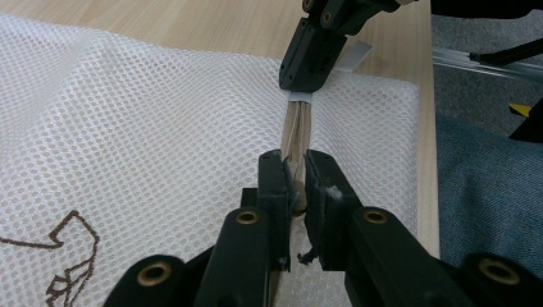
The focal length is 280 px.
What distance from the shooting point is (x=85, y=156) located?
151mm

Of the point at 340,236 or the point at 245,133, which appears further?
the point at 245,133

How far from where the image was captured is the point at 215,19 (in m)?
0.21

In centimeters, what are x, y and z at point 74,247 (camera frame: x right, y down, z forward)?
(-9.2, 4.4, 13.0)

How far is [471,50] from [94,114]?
151.4cm

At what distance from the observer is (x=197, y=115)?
0.17 meters

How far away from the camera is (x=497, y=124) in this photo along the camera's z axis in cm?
103.6

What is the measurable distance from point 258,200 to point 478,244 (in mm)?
199

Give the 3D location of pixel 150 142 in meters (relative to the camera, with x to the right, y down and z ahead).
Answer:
(-0.069, -0.006, 0.157)

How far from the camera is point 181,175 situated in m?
0.15

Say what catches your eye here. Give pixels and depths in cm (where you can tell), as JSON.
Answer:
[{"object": "zipper slider", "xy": [296, 195]}, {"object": "small white tag", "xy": [354, 56], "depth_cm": 18.5}]

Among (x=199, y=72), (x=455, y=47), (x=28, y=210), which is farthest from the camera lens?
(x=455, y=47)

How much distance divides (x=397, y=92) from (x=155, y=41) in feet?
0.55

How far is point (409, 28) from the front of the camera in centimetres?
21.2

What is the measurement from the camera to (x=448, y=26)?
4.240ft

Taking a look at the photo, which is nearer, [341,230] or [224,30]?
[341,230]

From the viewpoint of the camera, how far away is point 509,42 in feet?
4.10

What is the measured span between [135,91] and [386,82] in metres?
0.15
